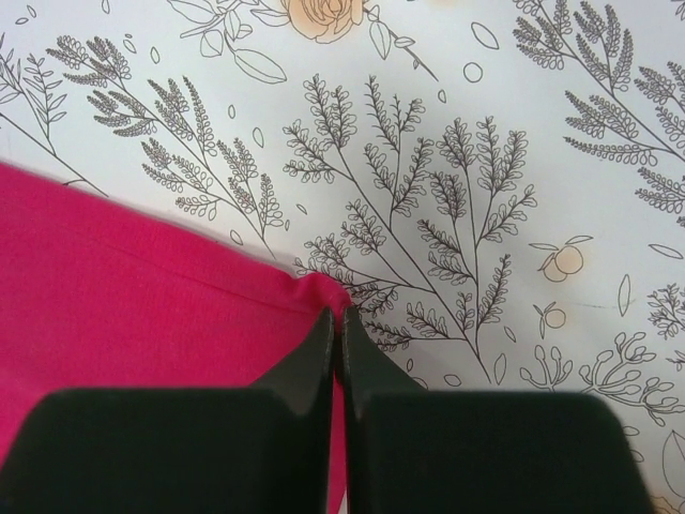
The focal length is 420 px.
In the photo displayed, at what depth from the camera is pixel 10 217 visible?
0.544ft

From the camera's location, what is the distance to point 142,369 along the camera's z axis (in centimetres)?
16.8

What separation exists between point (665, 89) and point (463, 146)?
62 mm

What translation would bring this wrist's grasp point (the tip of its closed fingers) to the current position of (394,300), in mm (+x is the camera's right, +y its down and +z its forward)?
(20, -5, 2)

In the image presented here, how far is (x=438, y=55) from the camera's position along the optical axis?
0.136 meters

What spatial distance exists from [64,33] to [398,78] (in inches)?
4.87

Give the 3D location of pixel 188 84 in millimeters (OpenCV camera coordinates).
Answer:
(-55, -63, 149)

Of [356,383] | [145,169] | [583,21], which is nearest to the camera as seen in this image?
[356,383]

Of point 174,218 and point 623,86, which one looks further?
point 174,218

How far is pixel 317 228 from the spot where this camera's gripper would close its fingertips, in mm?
32

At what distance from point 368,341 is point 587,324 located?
0.084m

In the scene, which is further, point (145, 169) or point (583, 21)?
point (145, 169)

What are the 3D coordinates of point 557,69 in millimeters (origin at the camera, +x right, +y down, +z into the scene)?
(68, -61, 131)

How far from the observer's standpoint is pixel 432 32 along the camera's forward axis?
0.442ft

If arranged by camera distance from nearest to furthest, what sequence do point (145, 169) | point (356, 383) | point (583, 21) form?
1. point (356, 383)
2. point (583, 21)
3. point (145, 169)

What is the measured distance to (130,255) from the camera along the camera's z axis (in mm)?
162

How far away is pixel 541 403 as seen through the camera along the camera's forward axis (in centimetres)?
3.3

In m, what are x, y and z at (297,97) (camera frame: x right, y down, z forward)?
(-0.016, -0.056, 0.144)

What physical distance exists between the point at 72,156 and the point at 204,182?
5.5 cm

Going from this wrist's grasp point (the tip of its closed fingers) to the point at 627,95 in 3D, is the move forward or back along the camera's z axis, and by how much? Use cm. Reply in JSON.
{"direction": "back", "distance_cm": 2.0}

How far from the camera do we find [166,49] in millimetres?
148

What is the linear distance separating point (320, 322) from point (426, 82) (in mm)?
85

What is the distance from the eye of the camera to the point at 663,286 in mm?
137

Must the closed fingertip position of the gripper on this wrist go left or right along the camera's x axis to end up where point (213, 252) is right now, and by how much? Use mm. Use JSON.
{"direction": "left", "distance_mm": 47}

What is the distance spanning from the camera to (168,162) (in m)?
0.155

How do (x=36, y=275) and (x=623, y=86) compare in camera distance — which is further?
(x=36, y=275)

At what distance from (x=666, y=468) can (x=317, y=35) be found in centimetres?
19.3
